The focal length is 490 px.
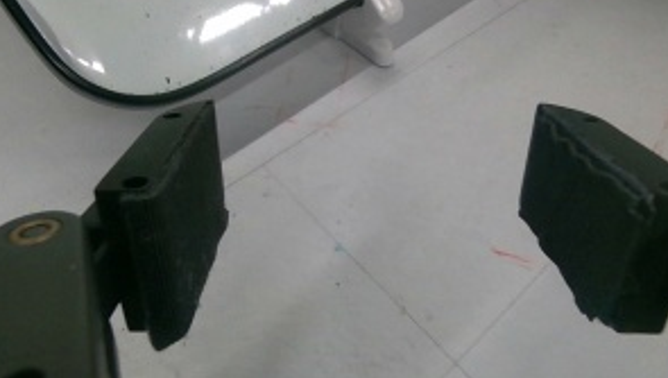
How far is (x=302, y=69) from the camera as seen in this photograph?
0.680 feet

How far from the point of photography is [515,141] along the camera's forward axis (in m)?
0.19

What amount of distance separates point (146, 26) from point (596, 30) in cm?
20.5

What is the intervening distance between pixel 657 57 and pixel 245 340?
222 millimetres

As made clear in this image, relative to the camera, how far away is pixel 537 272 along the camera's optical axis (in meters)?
0.16

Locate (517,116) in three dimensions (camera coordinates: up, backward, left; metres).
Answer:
(0.030, -0.198, -0.075)

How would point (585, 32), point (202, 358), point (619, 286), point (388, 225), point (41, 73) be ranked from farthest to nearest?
point (585, 32) > point (41, 73) > point (388, 225) > point (202, 358) > point (619, 286)

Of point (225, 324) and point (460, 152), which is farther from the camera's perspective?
point (460, 152)

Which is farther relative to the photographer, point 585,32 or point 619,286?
point 585,32

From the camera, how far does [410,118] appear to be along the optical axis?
194 mm

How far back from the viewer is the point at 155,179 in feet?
0.26

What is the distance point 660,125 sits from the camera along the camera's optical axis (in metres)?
0.20

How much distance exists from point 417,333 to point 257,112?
103mm

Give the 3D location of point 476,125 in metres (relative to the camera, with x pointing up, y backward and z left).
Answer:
(0.025, -0.194, -0.057)

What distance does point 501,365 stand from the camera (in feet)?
0.46

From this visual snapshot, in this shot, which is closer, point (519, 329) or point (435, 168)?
point (519, 329)

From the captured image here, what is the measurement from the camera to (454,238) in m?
0.16

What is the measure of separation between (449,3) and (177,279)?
0.677 ft

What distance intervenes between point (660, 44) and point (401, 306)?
0.623ft

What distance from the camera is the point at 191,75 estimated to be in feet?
0.51

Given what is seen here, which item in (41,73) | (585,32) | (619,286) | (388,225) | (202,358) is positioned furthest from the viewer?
(585,32)

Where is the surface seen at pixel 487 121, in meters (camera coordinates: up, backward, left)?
(0.027, -0.196, -0.062)
